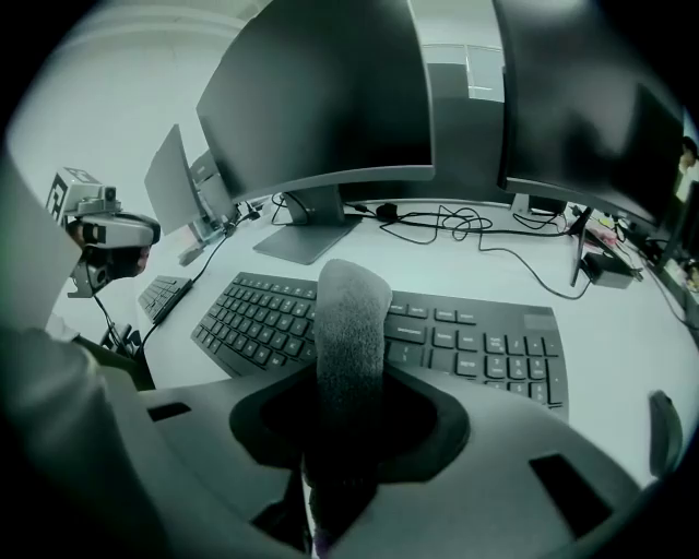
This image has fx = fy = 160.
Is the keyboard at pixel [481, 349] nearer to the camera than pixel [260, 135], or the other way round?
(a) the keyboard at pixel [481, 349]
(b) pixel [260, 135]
(a)

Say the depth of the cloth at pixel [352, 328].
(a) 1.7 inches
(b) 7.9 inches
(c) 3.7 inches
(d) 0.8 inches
(c)

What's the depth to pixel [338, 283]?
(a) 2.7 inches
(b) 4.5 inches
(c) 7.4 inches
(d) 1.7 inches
(b)

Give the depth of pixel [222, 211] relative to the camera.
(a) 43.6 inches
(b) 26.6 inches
(b)

